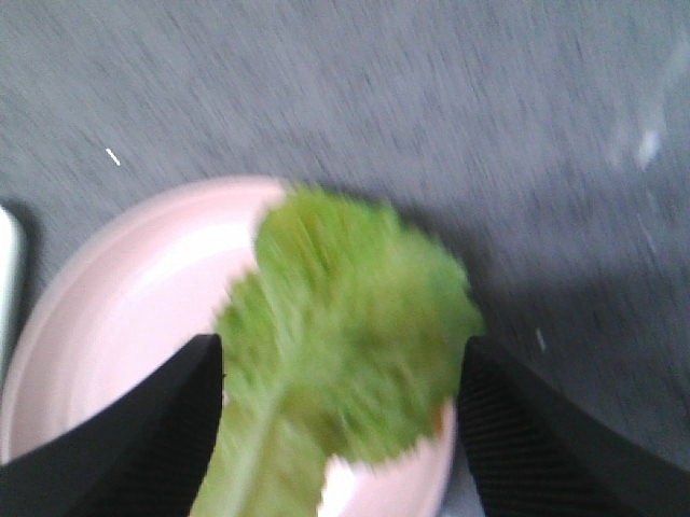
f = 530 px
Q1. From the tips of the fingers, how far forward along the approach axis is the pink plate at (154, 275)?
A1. 142 mm.

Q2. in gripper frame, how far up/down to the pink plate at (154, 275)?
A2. 40 mm down.

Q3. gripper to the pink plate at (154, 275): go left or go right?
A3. Left.

